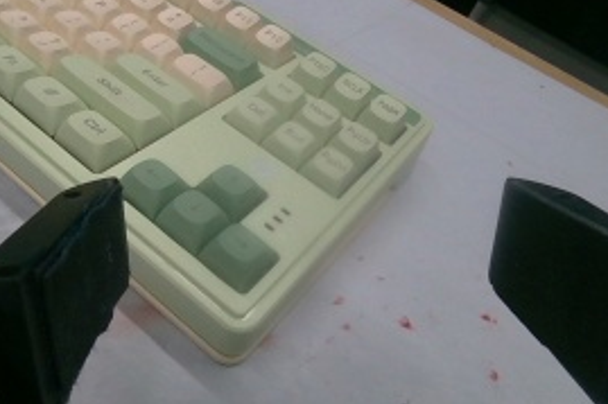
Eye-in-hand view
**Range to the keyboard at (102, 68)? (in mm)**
193 mm

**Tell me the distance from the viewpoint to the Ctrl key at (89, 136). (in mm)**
167 mm

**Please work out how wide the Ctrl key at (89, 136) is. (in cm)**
2.2 cm

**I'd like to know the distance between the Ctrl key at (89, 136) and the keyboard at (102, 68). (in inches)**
1.6 in

